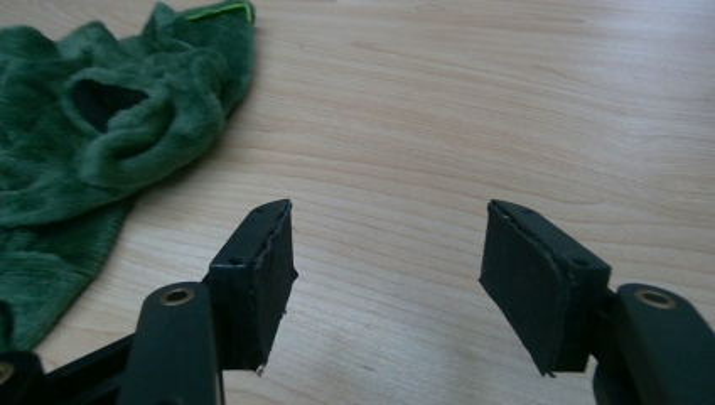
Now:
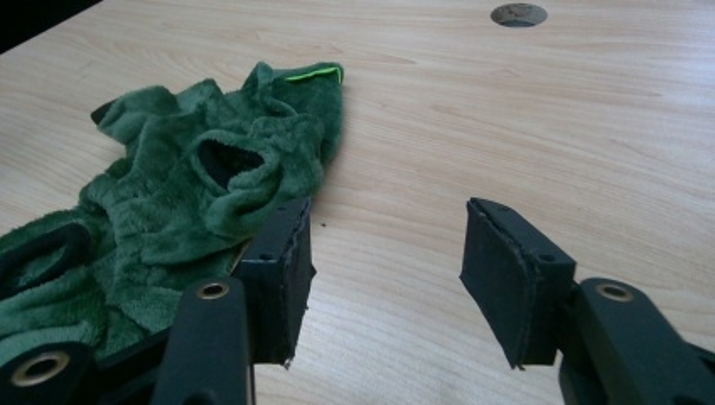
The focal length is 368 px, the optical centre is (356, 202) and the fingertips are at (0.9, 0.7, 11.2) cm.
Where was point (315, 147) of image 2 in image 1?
[212, 81]
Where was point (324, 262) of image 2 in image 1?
[230, 210]
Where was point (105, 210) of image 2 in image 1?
out of view
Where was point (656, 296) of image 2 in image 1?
[579, 211]
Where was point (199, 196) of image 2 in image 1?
[75, 145]
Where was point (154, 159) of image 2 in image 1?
[16, 107]
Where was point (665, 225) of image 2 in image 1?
[587, 142]
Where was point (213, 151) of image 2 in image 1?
[93, 94]
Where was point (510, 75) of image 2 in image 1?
[435, 8]
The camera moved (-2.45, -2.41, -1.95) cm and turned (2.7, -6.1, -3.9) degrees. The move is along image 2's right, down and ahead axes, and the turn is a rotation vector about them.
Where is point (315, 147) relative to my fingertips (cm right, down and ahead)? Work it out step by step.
Match in image 1: (212, 81)
Lens distortion: small
Corrected for the turn = (212, 81) rotated by (-2.7, 6.1, 3.9) degrees = (265, 96)
Disparity in y = 96 − 147 = -51 px
Pixels from centre = 96 − 202 = -106 px
Depth = (focal length × move down − pixels from centre × move ahead) / disparity = (368 × (-2.41) − (-106) × (-1.95)) / (-51) = (-886.88 − 206.7) / (-51) = -1093.58 / (-51) = 21.4 cm
Right of the camera = (x − centre x) × depth / focal length = (315 − 356) × 21.4 / 368 = -2.4 cm
Down from the camera = (y − centre y) × depth / focal length = (147 − 202) × 21.4 / 368 = -3.2 cm
Offset = (right, down, depth) − fingertips = (-2.4, -3.2, 21.4) − (0.9, 0.7, 11.2) = (-3.3, -3.9, 10.2) cm
If I closed now, would that point be between the fingertips? no
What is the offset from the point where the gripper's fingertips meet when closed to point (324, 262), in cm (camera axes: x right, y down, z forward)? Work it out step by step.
Match in image 1: (230, 210)
Lens distortion: small
Corrected for the turn = (230, 210) rotated by (-2.7, 6.1, 3.9) degrees = (271, 220)
Disparity in x = 271 − 324 = -53 px
Pixels from centre = 271 − 356 = -85 px
Depth = (focal length × move right − pixels from centre × move ahead) / disparity = (368 × (-2.45) − (-85) × (-1.95)) / (-53) = (-901.6 − 165.75) / (-53) = -1067.35 / (-53) = 20.1 cm
Right of the camera = (x − centre x) × depth / focal length = (324 − 356) × 20.1 / 368 = -1.7 cm
Down from the camera = (y − centre y) × depth / focal length = (262 − 202) × 20.1 / 368 = 3.3 cm
Offset = (right, down, depth) − fingertips = (-1.7, 3.3, 20.1) − (0.9, 0.7, 11.2) = (-2.6, 2.6, 8.9) cm
If I closed now, would that point be between the fingertips? no
